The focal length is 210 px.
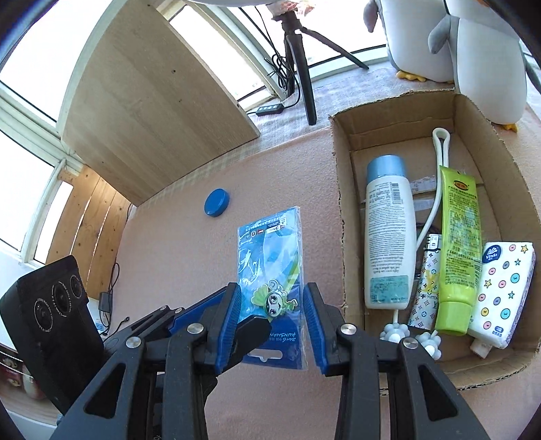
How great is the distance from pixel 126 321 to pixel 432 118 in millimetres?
713

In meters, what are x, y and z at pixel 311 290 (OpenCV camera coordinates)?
(0.022, 0.037, 0.106)

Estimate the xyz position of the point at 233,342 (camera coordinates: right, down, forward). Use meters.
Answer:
(-0.018, 0.058, 0.088)

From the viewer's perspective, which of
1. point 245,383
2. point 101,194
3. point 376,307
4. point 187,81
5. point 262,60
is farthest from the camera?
point 101,194

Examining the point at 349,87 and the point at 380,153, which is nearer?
the point at 380,153

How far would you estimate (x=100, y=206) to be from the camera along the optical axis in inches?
23.68

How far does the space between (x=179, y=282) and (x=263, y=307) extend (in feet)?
0.87

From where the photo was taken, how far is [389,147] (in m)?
0.22

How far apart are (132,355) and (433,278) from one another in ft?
0.65

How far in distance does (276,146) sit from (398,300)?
0.955ft

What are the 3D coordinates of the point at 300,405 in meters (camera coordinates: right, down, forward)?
(0.031, 0.185, 0.150)

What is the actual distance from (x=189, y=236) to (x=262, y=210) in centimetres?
16.2

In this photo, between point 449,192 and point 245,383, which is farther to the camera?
point 245,383

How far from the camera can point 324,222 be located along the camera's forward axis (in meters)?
0.23

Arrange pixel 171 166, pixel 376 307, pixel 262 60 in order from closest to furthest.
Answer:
1. pixel 376 307
2. pixel 262 60
3. pixel 171 166

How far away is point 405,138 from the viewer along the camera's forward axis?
0.20 metres

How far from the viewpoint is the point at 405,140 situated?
0.20 meters

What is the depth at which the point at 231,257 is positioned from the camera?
0.29 metres

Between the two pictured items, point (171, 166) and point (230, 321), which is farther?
point (171, 166)

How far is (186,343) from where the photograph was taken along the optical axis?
65 millimetres

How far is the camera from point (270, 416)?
15.6 cm

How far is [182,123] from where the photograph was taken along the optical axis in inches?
14.72

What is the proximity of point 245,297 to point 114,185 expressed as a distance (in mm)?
698
